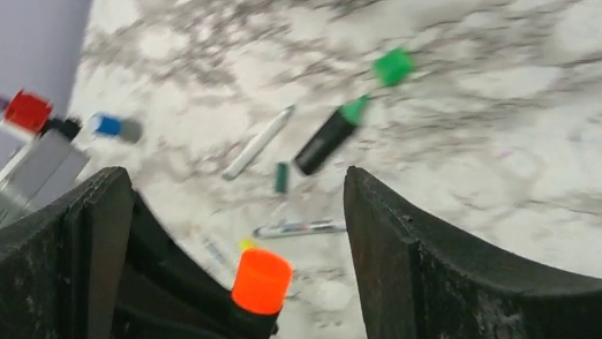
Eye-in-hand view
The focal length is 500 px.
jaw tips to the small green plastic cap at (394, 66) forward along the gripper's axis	240 millimeters
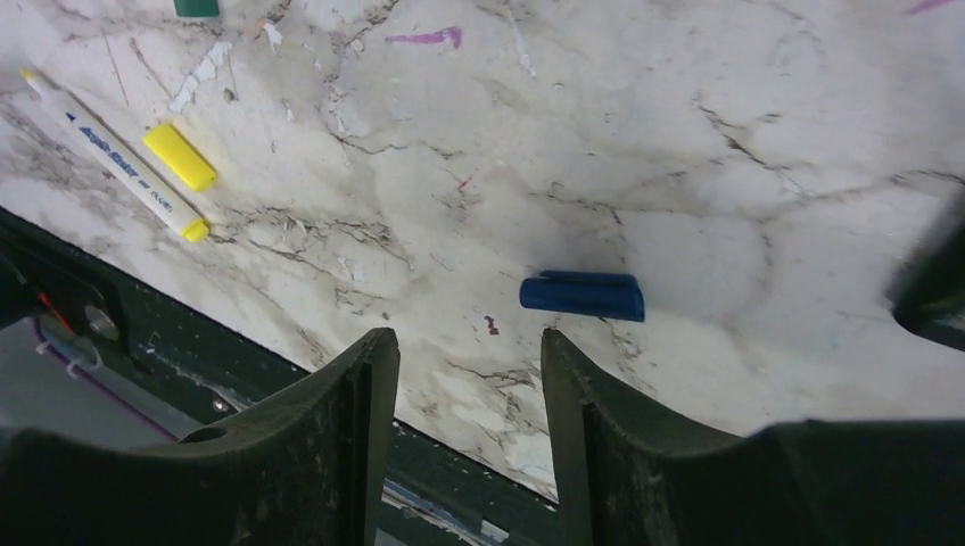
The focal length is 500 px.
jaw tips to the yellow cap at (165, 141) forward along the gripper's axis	100 millimeters
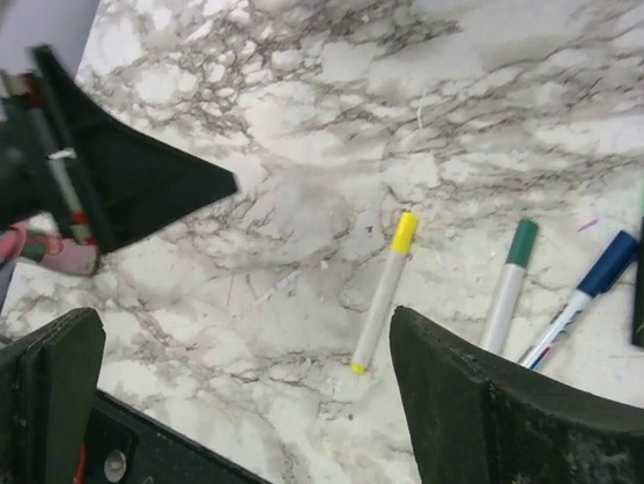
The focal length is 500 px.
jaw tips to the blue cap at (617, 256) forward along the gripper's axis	101 millimeters
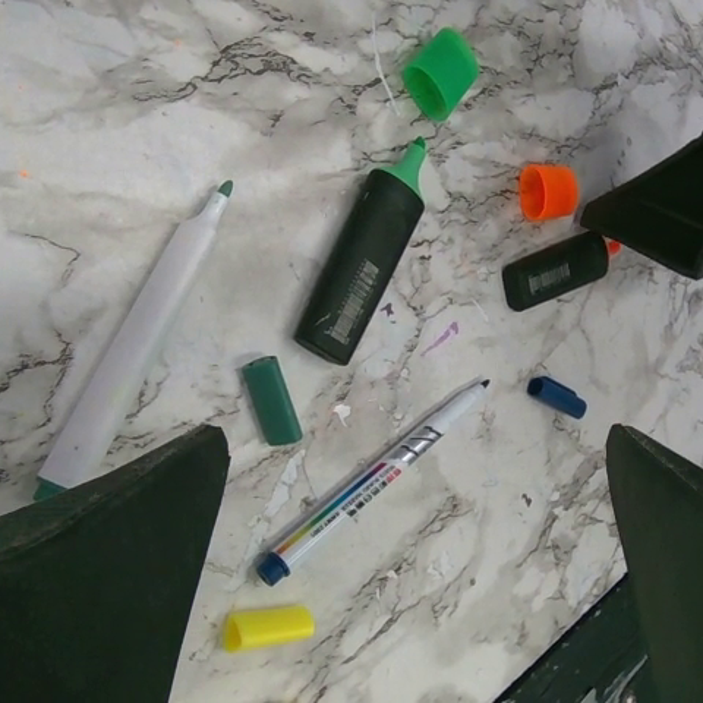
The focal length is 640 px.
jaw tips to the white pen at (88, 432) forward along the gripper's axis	18 millimeters
